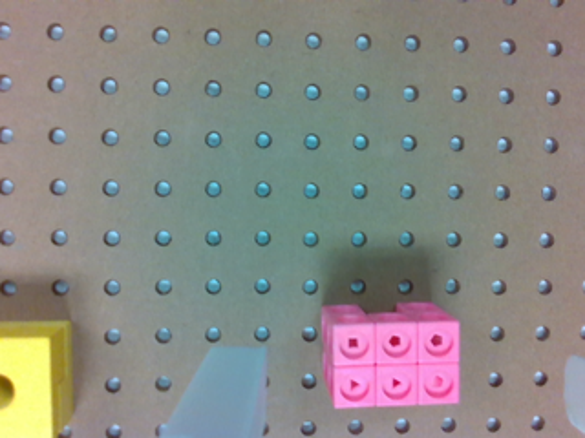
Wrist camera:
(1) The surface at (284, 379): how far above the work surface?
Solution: Its height is 0.0 inches.
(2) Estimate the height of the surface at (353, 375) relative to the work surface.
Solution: Its height is 1.5 inches.
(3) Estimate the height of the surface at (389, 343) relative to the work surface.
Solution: It's 1.4 inches up.
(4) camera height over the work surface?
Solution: The camera is at 11.4 inches.
